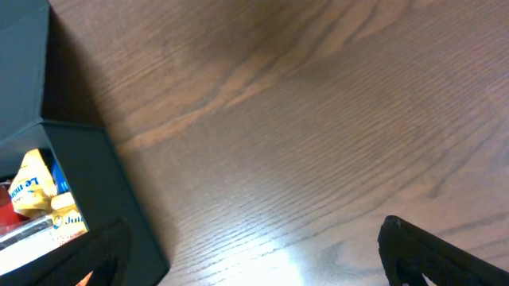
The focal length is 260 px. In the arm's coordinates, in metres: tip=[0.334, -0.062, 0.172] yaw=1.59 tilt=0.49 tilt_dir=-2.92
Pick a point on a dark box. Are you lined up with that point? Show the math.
Dark box: at (78, 143)
Going straight down, the gripper lands at: (270, 183)
Gap right in the image: about -0.184 m
Gap up in the image: about 0.041 m
Image right, in the arm's axes = (cos(yaw), sin(yaw)) = (cos(1.59), sin(1.59)) = (-0.019, 1.000)
Image up, in the arm's axes = (-sin(yaw), cos(yaw)) = (-1.000, -0.019)
Move = gap right * image right + gap up * image up = -0.184 * (-0.019, 1.000) + 0.041 * (-1.000, -0.019) = (-0.038, -0.185) m
Target = tip + move = (0.334, -0.062) + (-0.038, -0.185) = (0.296, -0.247) m
Length of the move = sqrt((-0.038)^2 + (-0.185)^2) = 0.189 m
Lined up (within 0.02 m)? 0.189 >= 0.02, so no
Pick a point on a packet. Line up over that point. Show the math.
Packet: at (33, 190)
Going straight down, the gripper lands at: (270, 183)
Gap right in the image: about -0.235 m
Gap up in the image: about -0.006 m
Image right, in the arm's axes = (cos(yaw), sin(yaw)) = (cos(1.59), sin(1.59)) = (-0.019, 1.000)
Image up, in the arm's axes = (-sin(yaw), cos(yaw)) = (-1.000, -0.019)
Move = gap right * image right + gap up * image up = -0.235 * (-0.019, 1.000) + (-0.006) * (-1.000, -0.019) = (0.010, -0.235) m
Target = tip + move = (0.334, -0.062) + (0.010, -0.235) = (0.344, -0.297) m
Length of the move = sqrt(0.010^2 + (-0.235)^2) = 0.235 m
Lined up to begin with (within 0.02 m)? 0.235 >= 0.02, so no
